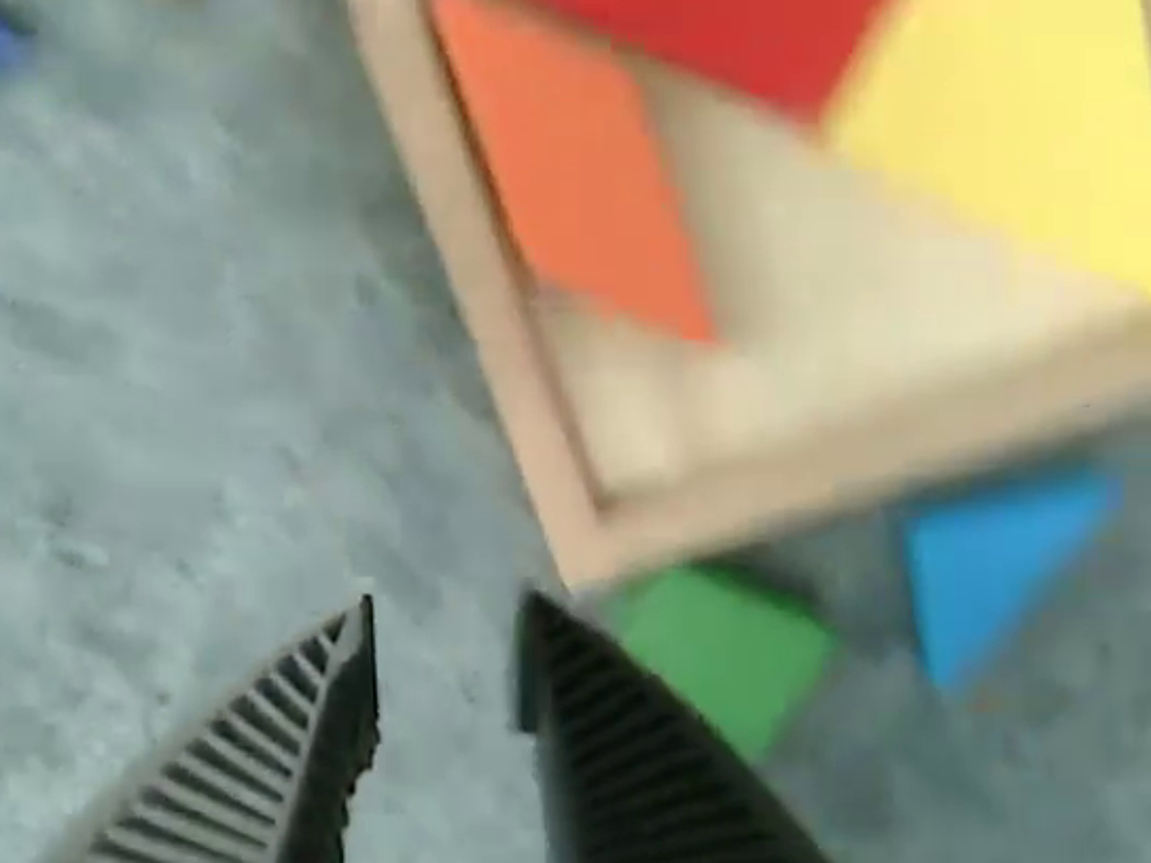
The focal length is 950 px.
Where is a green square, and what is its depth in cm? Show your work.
Location: (721, 647)
Edges: (659, 573), (799, 700)
Span in pixels = √((799 − 659)² + (700 − 573)²) = 189 px
Real span ≈ 3.8 cm
Distance = focal length × real span / span in pixels = 950 × 3.8 / 189 = 19.1 cm
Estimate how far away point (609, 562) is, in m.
0.176
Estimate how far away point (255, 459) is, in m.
0.183
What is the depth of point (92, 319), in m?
0.177
